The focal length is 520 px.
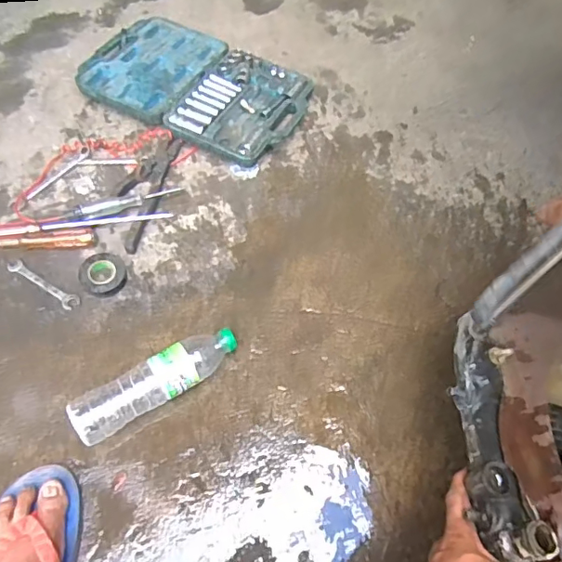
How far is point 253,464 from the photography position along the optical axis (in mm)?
649

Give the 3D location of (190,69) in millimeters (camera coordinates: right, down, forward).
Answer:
(-160, -377, 918)

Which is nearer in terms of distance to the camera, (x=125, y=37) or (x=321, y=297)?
(x=321, y=297)

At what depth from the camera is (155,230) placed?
2.605ft

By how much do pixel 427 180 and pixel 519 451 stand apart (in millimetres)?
509

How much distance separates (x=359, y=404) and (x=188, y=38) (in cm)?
73.2

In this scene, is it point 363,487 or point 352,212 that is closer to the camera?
point 363,487

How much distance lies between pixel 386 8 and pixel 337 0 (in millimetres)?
104

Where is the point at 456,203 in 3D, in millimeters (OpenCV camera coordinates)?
(289, -127, 856)

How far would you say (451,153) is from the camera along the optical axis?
2.975 feet

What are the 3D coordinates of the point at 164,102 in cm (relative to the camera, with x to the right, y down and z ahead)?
(-19.5, -29.9, 86.6)

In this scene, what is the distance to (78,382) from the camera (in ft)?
2.24

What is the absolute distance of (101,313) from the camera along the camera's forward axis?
727 mm

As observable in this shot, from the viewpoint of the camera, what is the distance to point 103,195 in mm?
819

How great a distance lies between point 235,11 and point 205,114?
32.4 centimetres

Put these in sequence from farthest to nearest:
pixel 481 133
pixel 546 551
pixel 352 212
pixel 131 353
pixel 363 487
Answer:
pixel 481 133 > pixel 352 212 > pixel 131 353 > pixel 363 487 > pixel 546 551

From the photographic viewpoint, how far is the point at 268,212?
825mm

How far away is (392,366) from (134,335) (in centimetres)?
36.1

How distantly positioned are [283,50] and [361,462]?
76.6 centimetres

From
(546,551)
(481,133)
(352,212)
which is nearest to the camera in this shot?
(546,551)

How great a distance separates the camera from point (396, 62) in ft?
3.30

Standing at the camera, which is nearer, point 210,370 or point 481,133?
point 210,370

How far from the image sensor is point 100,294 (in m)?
0.73
